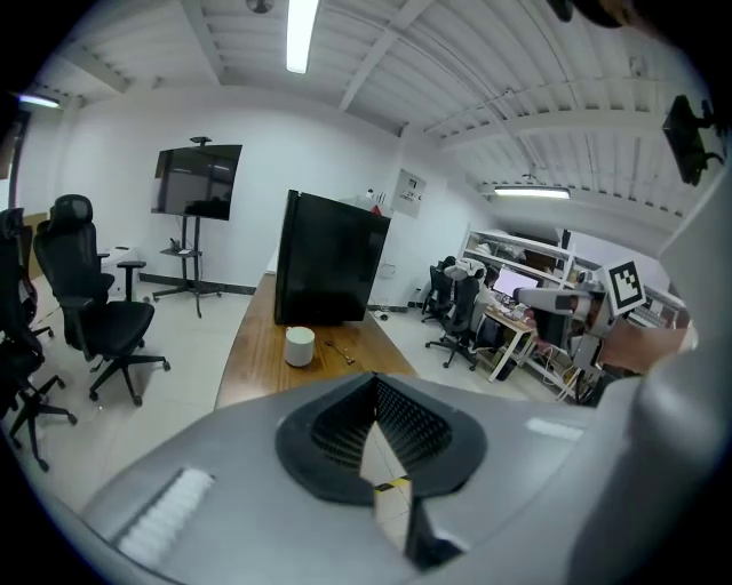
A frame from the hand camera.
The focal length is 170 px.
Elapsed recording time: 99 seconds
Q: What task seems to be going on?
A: A gripper seems to be facing a wooden table, perhaps to handle the small items on it.
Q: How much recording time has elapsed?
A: The elapsed recording time is 99 seconds.
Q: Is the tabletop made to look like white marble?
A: No, it looks like brown wood.
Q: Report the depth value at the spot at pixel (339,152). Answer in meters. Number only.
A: 1.82
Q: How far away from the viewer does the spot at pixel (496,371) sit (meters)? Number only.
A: 1.59
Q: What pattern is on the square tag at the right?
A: It has a blocky black-and-white marker pattern.
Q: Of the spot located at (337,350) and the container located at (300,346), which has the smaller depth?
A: container
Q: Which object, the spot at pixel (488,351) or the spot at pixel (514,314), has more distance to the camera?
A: spot at pixel (488,351)
